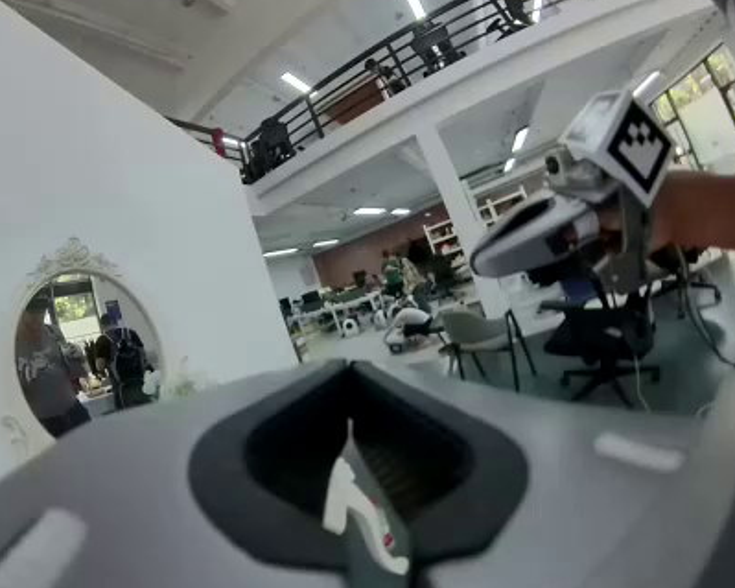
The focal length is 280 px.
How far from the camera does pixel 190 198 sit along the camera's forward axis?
3.414 feet

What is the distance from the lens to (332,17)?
8.581 ft

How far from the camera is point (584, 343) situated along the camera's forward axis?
1451 mm

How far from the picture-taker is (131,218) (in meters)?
0.772

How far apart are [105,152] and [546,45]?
12.065ft

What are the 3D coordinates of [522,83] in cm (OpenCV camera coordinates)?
(164.7, -202.1, 212.8)

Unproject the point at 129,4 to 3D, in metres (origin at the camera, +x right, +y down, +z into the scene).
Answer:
(-2.916, -3.369, 1.481)

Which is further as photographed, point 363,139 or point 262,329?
point 363,139

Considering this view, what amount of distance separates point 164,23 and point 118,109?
345.0 cm

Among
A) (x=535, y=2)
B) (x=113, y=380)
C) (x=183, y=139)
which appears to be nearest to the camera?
(x=113, y=380)

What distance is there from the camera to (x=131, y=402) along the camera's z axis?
0.713 metres

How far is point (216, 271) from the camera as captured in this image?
1.122m

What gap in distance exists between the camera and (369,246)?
5567 millimetres

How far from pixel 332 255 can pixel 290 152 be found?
2.833m

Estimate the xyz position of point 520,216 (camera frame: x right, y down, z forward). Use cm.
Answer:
(13.7, -6.3, 22.6)

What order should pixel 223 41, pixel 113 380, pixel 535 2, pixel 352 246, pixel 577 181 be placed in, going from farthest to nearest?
pixel 352 246 > pixel 223 41 > pixel 535 2 > pixel 113 380 > pixel 577 181

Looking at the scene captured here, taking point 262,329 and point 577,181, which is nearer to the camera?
point 577,181

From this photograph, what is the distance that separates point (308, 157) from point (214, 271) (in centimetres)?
224.6

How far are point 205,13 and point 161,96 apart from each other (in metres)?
1.628

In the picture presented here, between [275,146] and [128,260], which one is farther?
[275,146]

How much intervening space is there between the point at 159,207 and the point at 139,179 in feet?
0.450

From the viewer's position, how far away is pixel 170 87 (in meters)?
2.945

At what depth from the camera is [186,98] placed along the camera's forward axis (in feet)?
9.829
